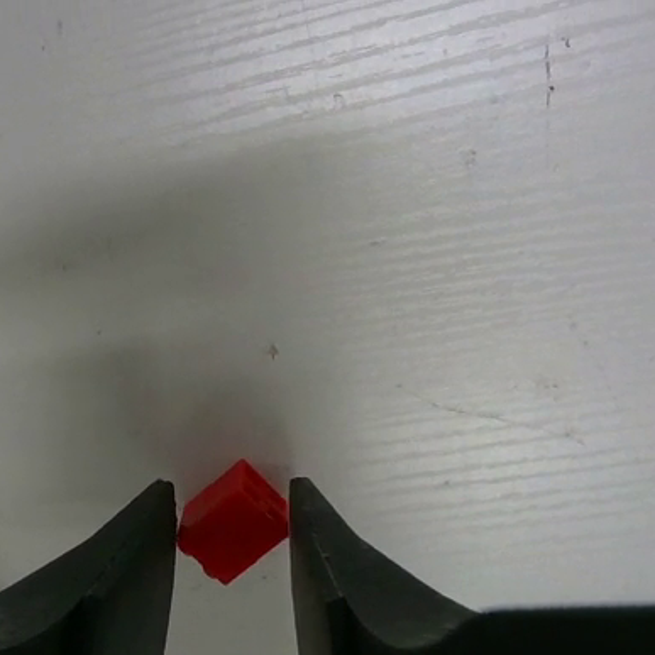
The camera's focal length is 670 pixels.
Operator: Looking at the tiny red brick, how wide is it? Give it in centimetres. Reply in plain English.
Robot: It's about 2.3 centimetres across.
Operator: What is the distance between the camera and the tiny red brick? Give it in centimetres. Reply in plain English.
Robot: 14.3 centimetres, roughly.
